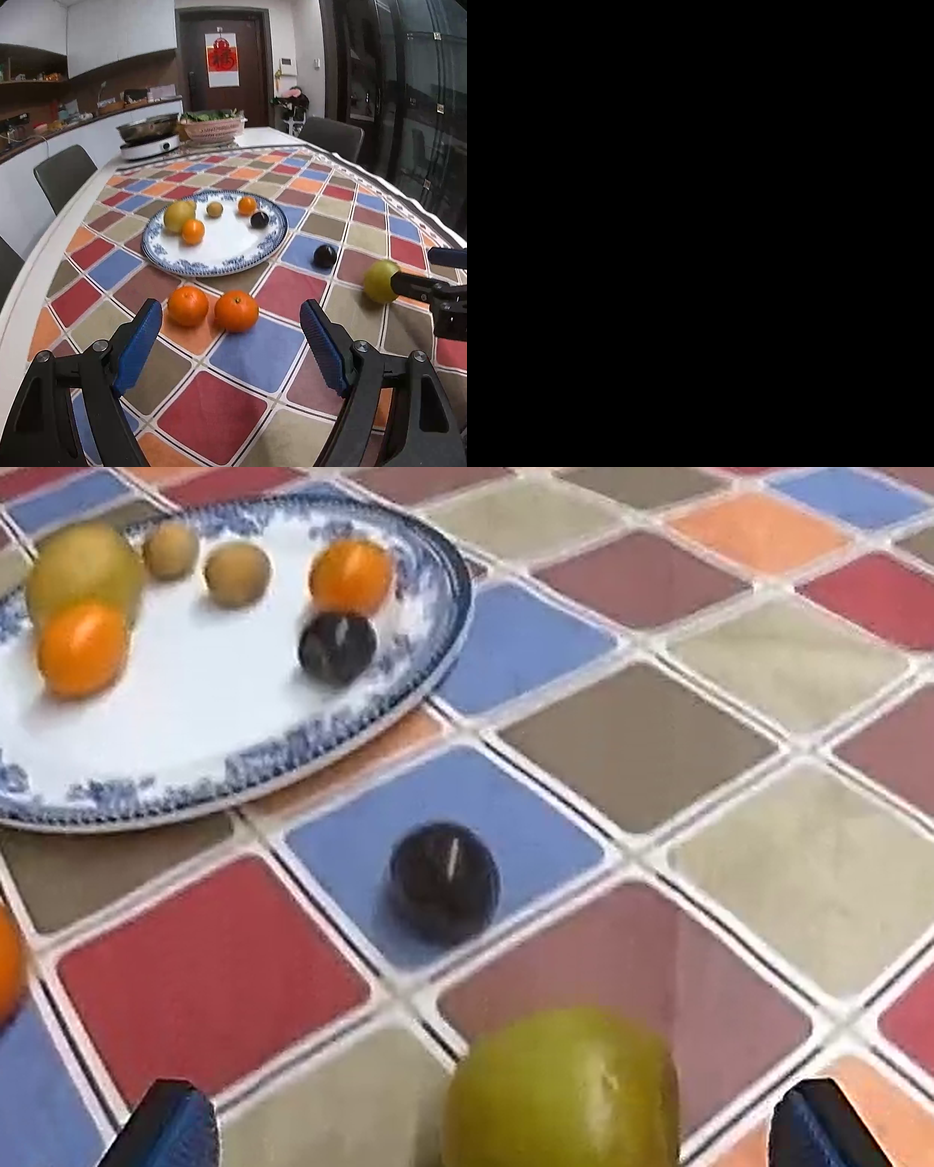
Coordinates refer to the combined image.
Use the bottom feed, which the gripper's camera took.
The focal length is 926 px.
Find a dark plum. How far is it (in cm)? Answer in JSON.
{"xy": [442, 879], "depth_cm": 22.4}
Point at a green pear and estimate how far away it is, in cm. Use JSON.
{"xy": [564, 1126], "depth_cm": 15.3}
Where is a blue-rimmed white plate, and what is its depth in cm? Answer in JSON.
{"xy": [179, 734], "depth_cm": 29.9}
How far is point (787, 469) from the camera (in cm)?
44.5
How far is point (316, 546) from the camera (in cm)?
38.2
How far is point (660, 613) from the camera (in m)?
0.343
